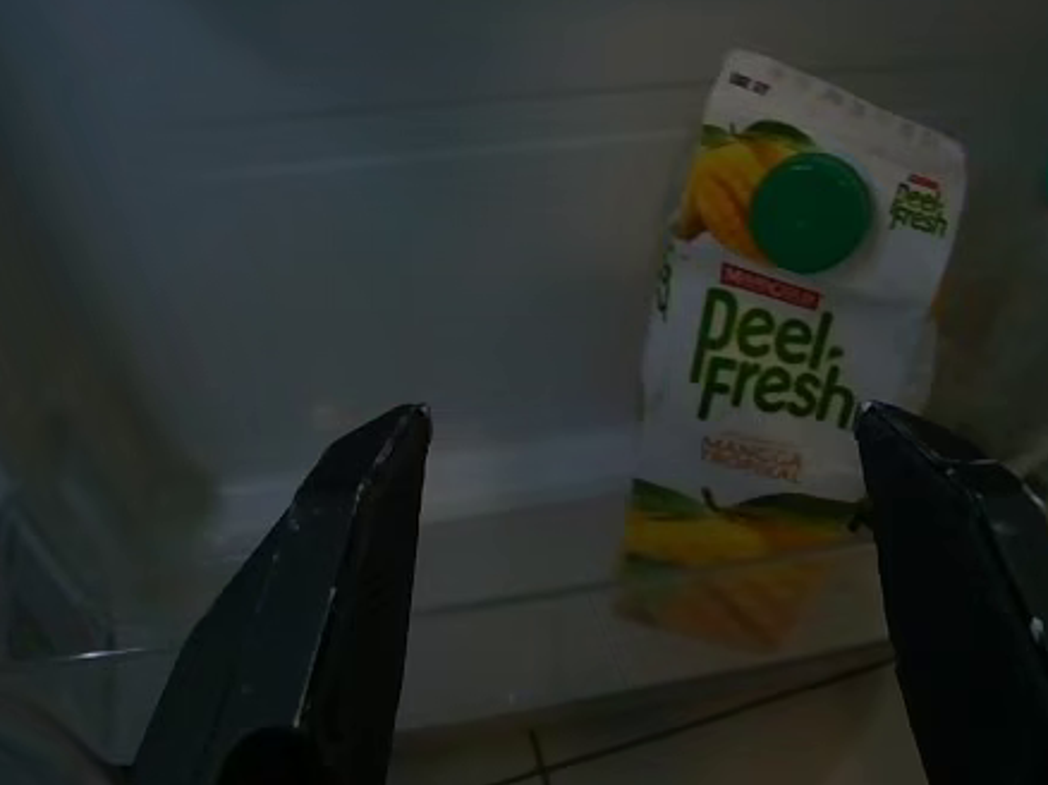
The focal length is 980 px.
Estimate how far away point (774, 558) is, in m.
0.28
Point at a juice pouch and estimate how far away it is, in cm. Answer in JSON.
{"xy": [812, 230], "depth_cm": 21.0}
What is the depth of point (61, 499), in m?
0.30
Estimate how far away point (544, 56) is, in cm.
25.9
